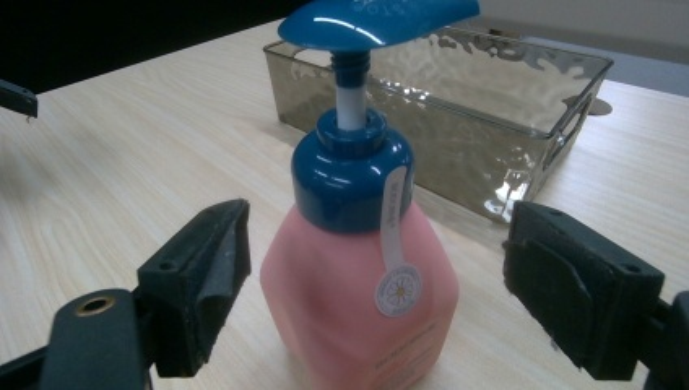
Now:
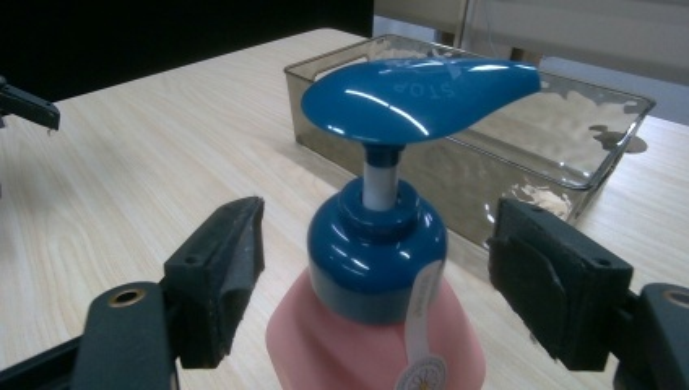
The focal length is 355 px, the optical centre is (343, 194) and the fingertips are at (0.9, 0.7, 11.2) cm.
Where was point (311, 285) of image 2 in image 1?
[297, 213]
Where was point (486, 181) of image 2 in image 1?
[459, 140]
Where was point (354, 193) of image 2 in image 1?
[330, 120]
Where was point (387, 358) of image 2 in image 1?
[367, 266]
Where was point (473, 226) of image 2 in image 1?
[451, 185]
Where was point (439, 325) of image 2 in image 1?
[412, 240]
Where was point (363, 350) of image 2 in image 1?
[346, 260]
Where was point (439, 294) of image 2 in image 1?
[410, 209]
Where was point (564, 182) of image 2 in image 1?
[527, 133]
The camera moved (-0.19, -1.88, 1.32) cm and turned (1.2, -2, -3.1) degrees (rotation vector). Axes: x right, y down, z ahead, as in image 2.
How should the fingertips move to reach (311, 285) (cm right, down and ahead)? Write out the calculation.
Match in image 1: (297, 213)
Lens distortion: small
Corrected for the turn = (297, 213) rotated by (-1.2, 2, 3.1) degrees = (308, 218)
Parallax in y = 218 - 285 = -67 px
Pixels from centre = 218 - 194 = 24 px
Depth = (focal length · move down - pixels from centre · move ahead) / parallax = (355 · (-1.88) - 24 · 1.32) / (-67) = (-667.4 - 31.68) / (-67) = -699.08 / (-67) = 10.4 cm
Right of the camera = (x - centre x) · depth / focal length = (311 - 343) · 10.4 / 355 = -0.9 cm
Down from the camera = (y - centre y) · depth / focal length = (285 - 194) · 10.4 / 355 = 2.7 cm
Offset = (right, down, depth) - fingertips = (-0.9, 2.7, 10.4) - (0.9, 0.7, 11.2) = (-1.8, 2.0, -0.8) cm
Between the fingers? maybe
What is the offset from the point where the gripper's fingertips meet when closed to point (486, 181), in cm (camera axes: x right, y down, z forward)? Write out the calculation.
Match in image 1: (459, 140)
Lens distortion: small
Corrected for the turn = (459, 140) rotated by (-1.2, 2, 3.1) degrees = (475, 154)
Parallax in y = 154 - 181 = -27 px
Pixels from centre = 154 - 194 = -40 px
Depth = (focal length · move down - pixels from centre · move ahead) / parallax = (355 · (-1.88) - (-40) · 1.32) / (-27) = (-667.4 - (-52.8)) / (-27) = -614.6 / (-27) = 22.8 cm
Right of the camera = (x - centre x) · depth / focal length = (486 - 343) · 22.8 / 355 = 9.2 cm
Down from the camera = (y - centre y) · depth / focal length = (181 - 194) · 22.8 / 355 = -0.8 cm
Offset = (right, down, depth) - fingertips = (9.2, -0.8, 22.8) - (0.9, 0.7, 11.2) = (8.3, -1.5, 11.6) cm
Between the fingers? no
